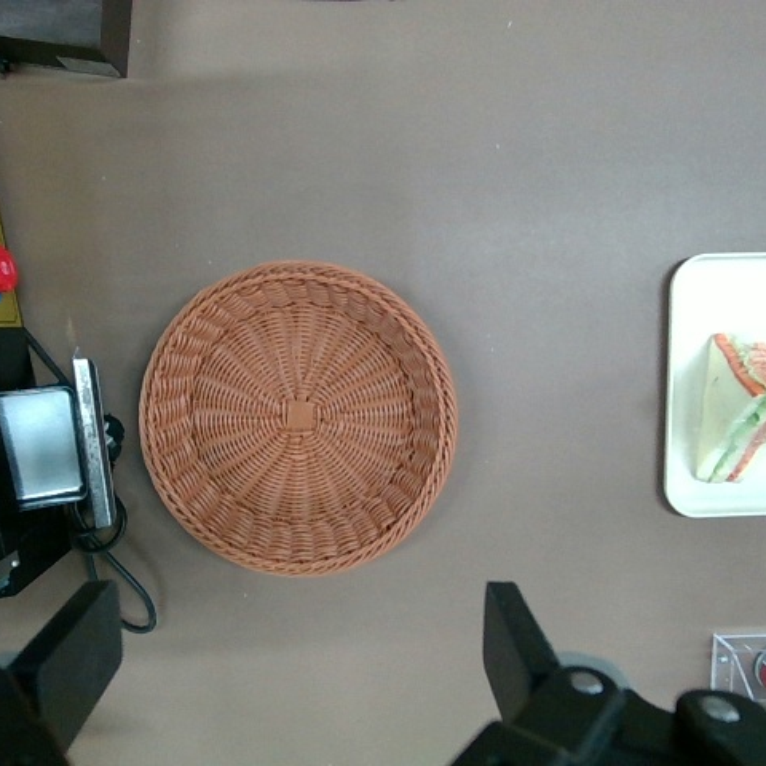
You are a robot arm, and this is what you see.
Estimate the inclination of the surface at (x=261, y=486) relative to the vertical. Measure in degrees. 89°.
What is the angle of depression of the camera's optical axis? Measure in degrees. 84°.
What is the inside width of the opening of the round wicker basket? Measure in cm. 27.3 cm.
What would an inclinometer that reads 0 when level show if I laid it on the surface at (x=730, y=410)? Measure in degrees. 86°.
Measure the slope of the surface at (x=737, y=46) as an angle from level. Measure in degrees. 0°.
